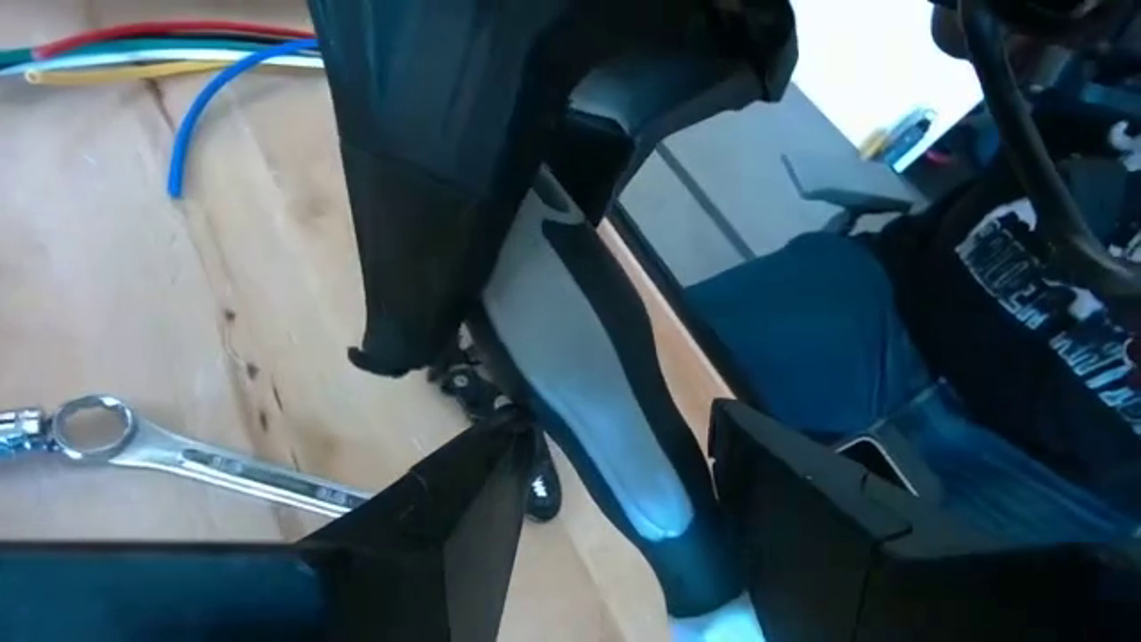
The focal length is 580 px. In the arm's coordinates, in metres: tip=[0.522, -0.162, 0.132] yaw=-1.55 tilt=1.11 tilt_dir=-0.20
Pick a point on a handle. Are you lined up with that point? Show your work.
Handle: at (623, 444)
Spot straight below the gripper: (627, 426)
Error right in the image ≈ -0.006 m
Error up in the image ≈ -0.009 m
Image right, in the arm's axes = (cos(yaw), sin(yaw)) = (cos(-1.55), sin(-1.55)) = (0.021, -1.000)
Image up, in the arm's axes = (-sin(yaw), cos(yaw)) = (1.000, 0.021)
Move = error right × image right + error up × image up = -0.006 × (0.021, -1.000) + (-0.009) × (1.000, 0.021) = (-0.009, 0.006) m
Target = tip + move = (0.522, -0.162) + (-0.009, 0.006) = (0.513, -0.156) m
Length of the move = √((-0.009)² + 0.006²) = 0.011 m
Lined up (within 0.02 m)? 0.011 < 0.02, so yes
